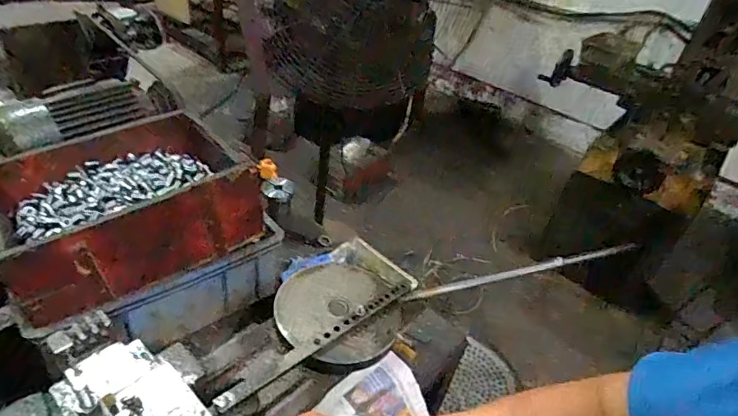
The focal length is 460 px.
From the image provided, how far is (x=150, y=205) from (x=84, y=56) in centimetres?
78.2

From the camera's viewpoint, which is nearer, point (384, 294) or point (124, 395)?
point (124, 395)

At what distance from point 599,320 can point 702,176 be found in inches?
26.33

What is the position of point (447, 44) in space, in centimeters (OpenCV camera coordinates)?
(36.3, -76.5, 220.6)

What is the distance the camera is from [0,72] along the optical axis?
1.08 meters

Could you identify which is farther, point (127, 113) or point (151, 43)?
point (151, 43)

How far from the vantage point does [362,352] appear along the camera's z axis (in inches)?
25.54

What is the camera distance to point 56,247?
1.902ft

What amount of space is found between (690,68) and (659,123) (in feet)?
0.93

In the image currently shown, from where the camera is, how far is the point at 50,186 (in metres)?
0.74

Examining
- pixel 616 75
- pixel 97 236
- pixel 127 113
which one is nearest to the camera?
pixel 97 236

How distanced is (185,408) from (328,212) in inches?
80.34

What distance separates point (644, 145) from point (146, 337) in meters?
1.74

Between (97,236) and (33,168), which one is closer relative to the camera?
(97,236)

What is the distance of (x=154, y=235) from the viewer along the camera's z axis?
25.92 inches

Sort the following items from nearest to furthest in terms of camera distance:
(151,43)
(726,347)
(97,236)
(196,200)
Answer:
(726,347), (97,236), (196,200), (151,43)

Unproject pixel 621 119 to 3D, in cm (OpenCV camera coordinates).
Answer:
(101.9, -35.8, 192.5)

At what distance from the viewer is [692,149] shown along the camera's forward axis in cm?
173.9

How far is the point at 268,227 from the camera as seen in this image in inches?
32.00

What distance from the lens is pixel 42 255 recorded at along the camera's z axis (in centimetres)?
57.5

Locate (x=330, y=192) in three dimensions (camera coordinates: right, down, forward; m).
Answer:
(-0.207, -0.078, 2.459)

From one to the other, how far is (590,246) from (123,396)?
205.5cm

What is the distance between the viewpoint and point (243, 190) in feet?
2.35
